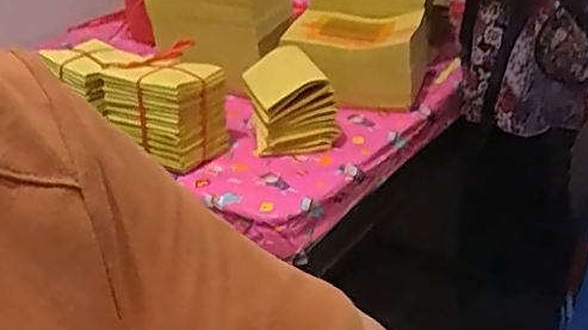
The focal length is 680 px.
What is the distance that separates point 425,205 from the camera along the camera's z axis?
184.7 centimetres

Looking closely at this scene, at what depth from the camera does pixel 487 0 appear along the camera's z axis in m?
1.188

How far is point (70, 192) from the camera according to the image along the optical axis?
0.645 feet

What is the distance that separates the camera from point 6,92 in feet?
0.641

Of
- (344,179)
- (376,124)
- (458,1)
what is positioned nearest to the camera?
(344,179)

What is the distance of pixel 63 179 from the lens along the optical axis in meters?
0.195

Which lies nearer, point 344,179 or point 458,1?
point 344,179

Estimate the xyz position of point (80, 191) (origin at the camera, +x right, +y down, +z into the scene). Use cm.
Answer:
(-6.3, 0.8, 19.9)

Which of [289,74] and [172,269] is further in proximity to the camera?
[289,74]

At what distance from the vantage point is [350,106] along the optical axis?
1.281m

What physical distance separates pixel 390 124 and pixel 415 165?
0.628m

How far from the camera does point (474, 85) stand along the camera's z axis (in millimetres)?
1298

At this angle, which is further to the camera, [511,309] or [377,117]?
[511,309]

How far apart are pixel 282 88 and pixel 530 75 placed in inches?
17.94

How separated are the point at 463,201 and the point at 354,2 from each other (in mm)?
671

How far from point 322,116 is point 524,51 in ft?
1.324

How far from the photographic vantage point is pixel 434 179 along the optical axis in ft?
5.911

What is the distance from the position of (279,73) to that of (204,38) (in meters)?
0.249

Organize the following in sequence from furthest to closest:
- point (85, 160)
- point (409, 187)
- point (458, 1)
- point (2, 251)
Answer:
1. point (409, 187)
2. point (458, 1)
3. point (85, 160)
4. point (2, 251)

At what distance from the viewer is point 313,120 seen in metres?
1.082

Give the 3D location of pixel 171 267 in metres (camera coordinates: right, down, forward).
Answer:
(-0.043, 0.036, 0.233)

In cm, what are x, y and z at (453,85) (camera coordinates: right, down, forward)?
(31.5, -15.7, 134.7)
